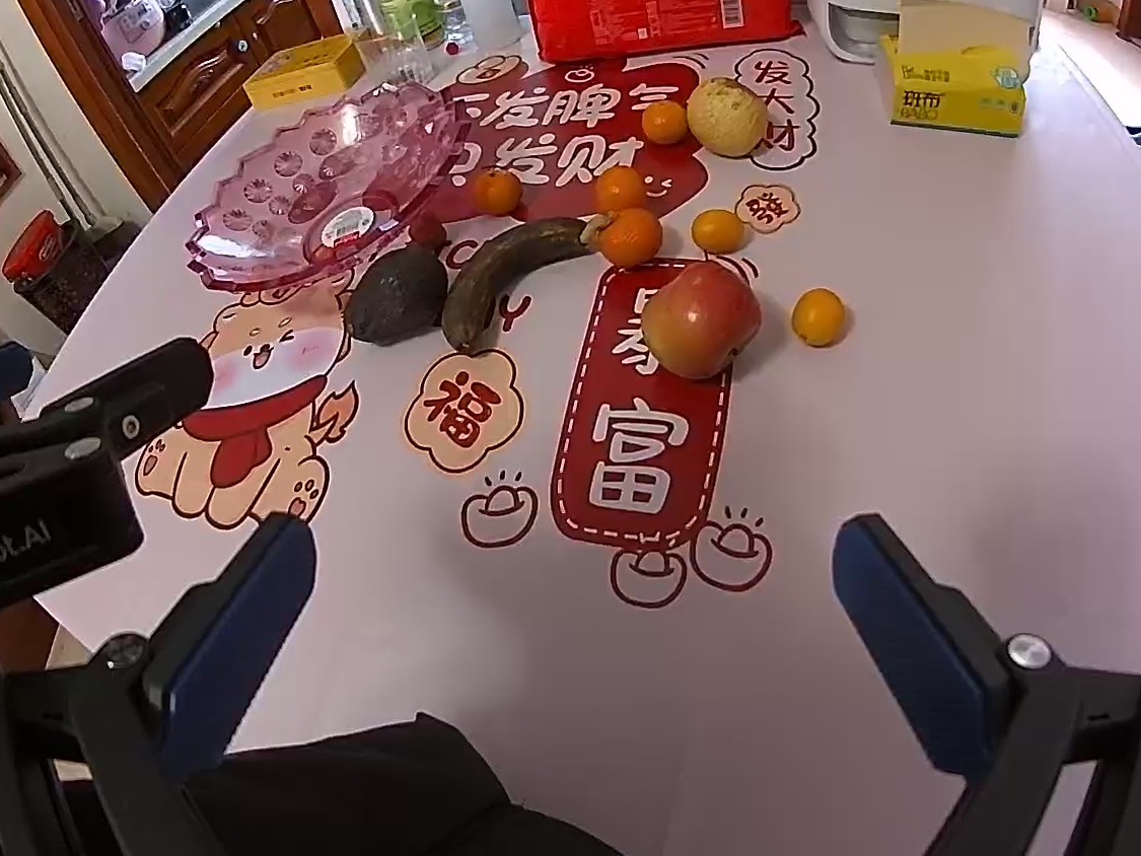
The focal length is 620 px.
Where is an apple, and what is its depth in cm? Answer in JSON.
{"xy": [704, 313], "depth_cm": 33.5}
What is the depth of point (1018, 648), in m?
0.065
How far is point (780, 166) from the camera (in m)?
0.479
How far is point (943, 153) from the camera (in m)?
0.453
